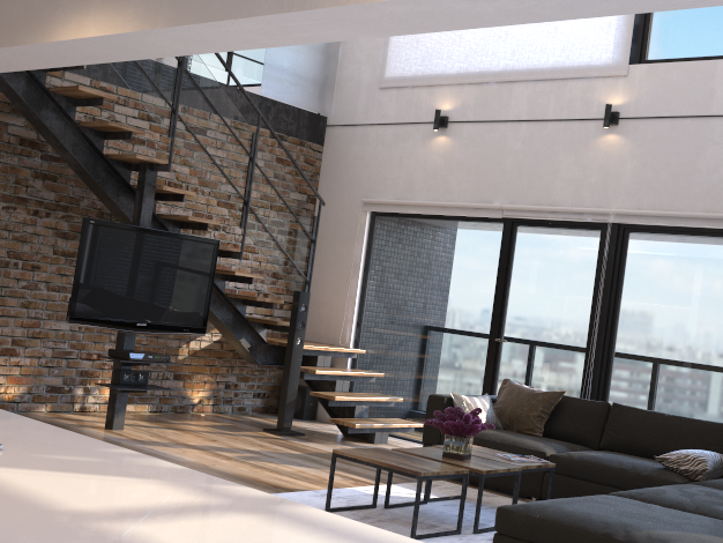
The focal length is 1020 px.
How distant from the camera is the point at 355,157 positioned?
389 inches

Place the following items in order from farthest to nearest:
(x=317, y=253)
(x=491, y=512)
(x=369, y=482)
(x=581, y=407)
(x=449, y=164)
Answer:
1. (x=317, y=253)
2. (x=449, y=164)
3. (x=581, y=407)
4. (x=369, y=482)
5. (x=491, y=512)

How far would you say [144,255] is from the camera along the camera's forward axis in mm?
7610

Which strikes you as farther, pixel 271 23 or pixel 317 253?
pixel 317 253

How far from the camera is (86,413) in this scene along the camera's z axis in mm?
8440

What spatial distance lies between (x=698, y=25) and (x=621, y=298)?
2155mm

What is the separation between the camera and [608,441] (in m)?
7.14

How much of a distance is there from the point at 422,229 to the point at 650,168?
7.59 feet

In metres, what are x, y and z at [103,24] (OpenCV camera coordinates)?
(-1.16, -1.11, 4.73)

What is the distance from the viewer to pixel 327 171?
33.2 feet

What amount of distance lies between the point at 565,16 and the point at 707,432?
4.14 m

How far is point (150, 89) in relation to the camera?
7531 mm

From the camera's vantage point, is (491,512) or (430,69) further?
(430,69)

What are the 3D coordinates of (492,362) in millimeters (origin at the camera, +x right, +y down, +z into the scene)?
(1111, 768, 8606)

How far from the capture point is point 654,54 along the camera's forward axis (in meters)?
7.93

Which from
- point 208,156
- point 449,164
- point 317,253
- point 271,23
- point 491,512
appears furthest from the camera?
point 317,253

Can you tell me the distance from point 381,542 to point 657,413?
17.8ft

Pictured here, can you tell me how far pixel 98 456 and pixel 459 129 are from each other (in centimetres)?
686

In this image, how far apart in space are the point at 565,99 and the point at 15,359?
189 inches

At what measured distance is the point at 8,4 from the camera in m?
5.33

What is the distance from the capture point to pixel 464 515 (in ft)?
19.6

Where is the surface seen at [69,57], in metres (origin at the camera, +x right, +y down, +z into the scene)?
(-1.47, -1.09, 5.32)

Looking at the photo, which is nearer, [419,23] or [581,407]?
[419,23]
